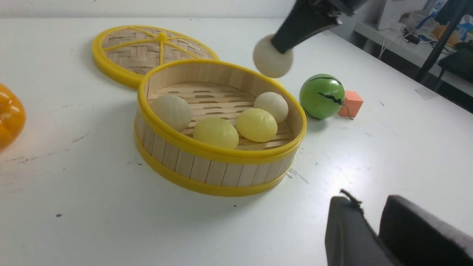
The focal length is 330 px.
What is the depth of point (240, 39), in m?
0.809
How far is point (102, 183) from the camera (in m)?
0.358
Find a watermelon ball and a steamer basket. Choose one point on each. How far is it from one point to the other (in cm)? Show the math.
Watermelon ball: pixel (322, 91), depth ≈ 54.2 cm
Steamer basket: pixel (219, 86), depth ≈ 53.1 cm
Gap in the image plane ≈ 16.7 cm
Depth gap = 54.2 - 53.1 = 1.1 cm
Straight-line distance = sqrt(gap in the image plane^2 + depth gap^2) = sqrt(16.7^2 + 1.1^2) = 16.7 cm
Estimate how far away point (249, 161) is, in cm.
36.0
